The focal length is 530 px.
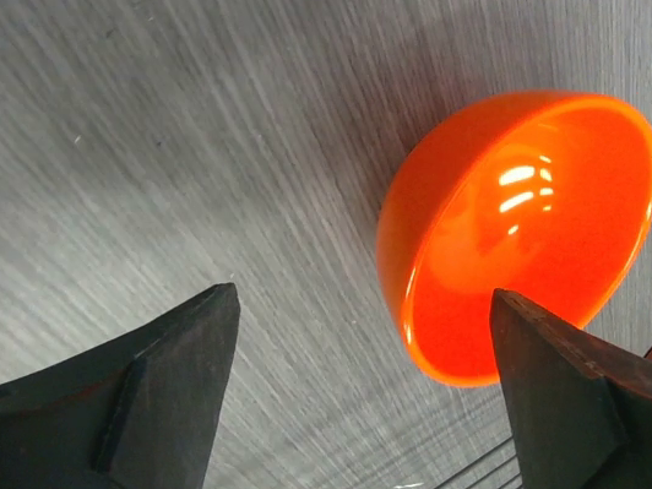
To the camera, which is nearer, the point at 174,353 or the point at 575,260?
the point at 174,353

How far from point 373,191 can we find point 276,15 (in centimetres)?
7.5

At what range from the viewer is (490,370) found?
198mm

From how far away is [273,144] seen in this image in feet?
0.583

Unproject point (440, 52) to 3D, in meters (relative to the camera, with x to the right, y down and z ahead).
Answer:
(0.041, -0.069, 0.186)

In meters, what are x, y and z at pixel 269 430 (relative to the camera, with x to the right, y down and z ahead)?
(-0.026, 0.086, 0.248)

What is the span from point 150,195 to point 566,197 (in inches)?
6.06

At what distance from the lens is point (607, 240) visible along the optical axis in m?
0.200

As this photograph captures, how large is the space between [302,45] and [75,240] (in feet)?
0.301

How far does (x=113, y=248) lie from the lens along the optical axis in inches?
6.85

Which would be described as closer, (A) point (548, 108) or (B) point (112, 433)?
(B) point (112, 433)

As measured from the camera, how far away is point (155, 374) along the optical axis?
0.097 meters

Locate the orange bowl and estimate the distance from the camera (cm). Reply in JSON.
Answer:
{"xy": [520, 232], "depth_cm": 21.3}

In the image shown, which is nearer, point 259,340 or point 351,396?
point 259,340

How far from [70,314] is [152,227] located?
0.039 meters

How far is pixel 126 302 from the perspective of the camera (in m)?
0.185

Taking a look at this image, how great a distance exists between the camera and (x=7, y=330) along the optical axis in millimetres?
174

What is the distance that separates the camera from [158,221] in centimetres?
17.5
